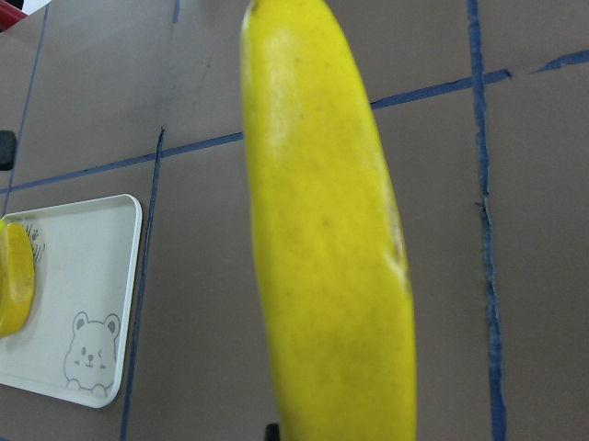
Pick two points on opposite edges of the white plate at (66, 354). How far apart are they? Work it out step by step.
Physical size ~ 27.9 cm
Edges: (68, 400), (72, 204)
Apparent size = sqrt((72 - 68)**2 + (400 - 204)**2) = 196 px
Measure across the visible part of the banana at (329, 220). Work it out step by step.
Physical size ~ 4.4 cm
Edges: (253, 230), (397, 212)
Apparent size = sqrt((397 - 253)**2 + (230 - 212)**2) = 145 px
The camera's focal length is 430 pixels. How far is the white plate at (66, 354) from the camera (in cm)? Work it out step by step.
Depth = focal length * physical size / apparent size = 430 * 27.9 / 196 = 61.2 cm
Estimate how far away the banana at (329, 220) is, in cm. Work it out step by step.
Depth = focal length * physical size / apparent size = 430 * 4.4 / 145 = 13.0 cm
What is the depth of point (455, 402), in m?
0.32
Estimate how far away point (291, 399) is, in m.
0.12
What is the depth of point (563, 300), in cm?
29.9
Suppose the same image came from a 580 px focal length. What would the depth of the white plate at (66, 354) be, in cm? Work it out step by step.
Depth = focal length * physical size / apparent size = 580 * 27.9 / 196 = 82.6 cm
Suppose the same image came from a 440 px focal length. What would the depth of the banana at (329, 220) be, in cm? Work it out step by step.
Depth = focal length * physical size / apparent size = 440 * 4.4 / 145 = 13.4 cm
